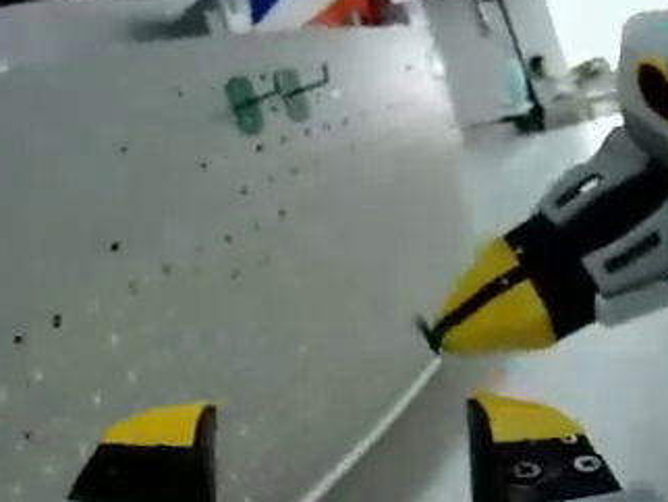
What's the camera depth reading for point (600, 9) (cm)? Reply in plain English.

The range from the camera to point (600, 9) is 378.3 centimeters.

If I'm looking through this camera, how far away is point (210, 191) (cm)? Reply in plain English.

Relative to the camera, point (210, 191) sits at a depth of 28.5 centimeters.

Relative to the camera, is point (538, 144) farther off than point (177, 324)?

Yes.

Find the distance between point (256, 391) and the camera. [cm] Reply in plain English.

From the viewpoint of this photo, point (256, 391) is 30.4 centimeters away.

